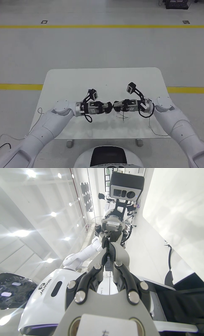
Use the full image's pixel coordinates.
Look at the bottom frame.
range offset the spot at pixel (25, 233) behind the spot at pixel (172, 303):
10.0ft
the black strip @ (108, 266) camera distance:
0.4ft
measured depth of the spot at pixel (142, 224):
6.9ft
